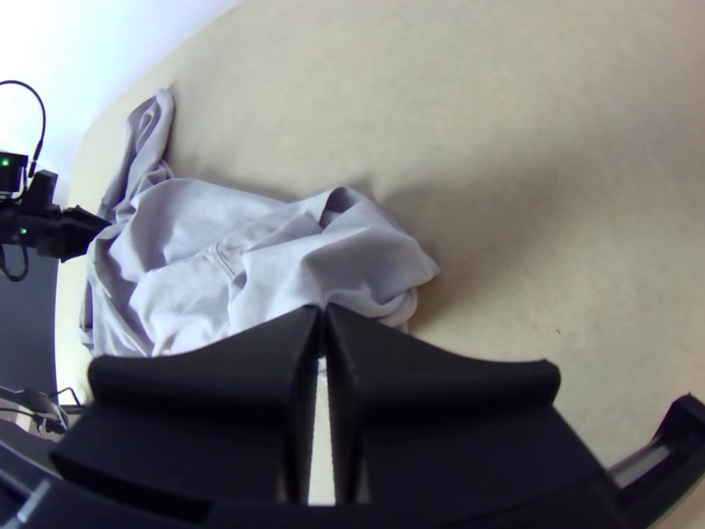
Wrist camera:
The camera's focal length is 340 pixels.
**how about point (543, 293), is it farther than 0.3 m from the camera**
No.

